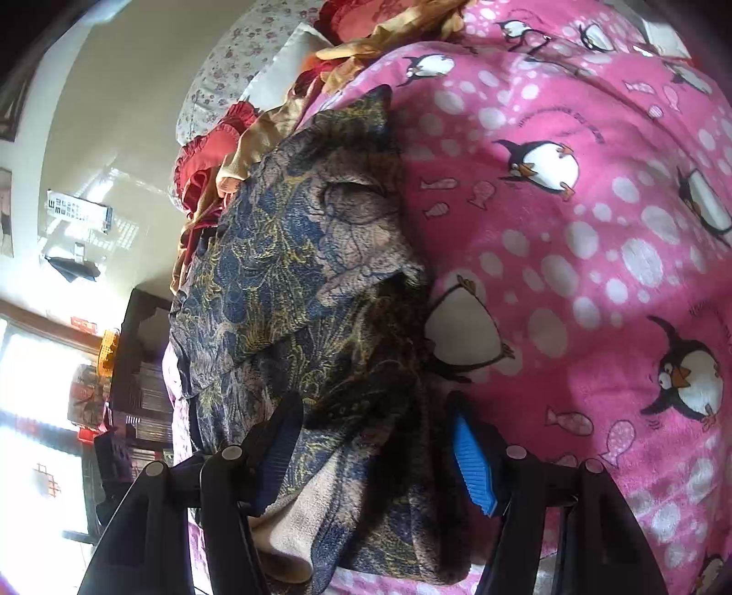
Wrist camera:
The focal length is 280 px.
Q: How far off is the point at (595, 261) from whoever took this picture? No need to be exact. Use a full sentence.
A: The distance between the lens and the point at (595, 261) is 93 millimeters.
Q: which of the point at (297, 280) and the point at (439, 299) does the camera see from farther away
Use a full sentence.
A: Of the point at (297, 280) and the point at (439, 299), the one farther from the camera is the point at (297, 280).
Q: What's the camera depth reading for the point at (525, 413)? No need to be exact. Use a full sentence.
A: From the lens, the point at (525, 413) is about 99 millimeters away.
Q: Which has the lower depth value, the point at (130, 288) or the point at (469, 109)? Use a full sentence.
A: Between the point at (469, 109) and the point at (130, 288), the nearer to the camera turns out to be the point at (469, 109).
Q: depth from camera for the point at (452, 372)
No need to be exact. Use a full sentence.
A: The range from the camera to the point at (452, 372) is 124 millimeters.
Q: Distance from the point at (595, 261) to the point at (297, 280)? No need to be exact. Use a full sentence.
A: The distance of the point at (297, 280) from the point at (595, 261) is about 176 millimeters.
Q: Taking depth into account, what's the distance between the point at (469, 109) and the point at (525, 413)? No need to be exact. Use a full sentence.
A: The point at (469, 109) and the point at (525, 413) are 186 millimeters apart.
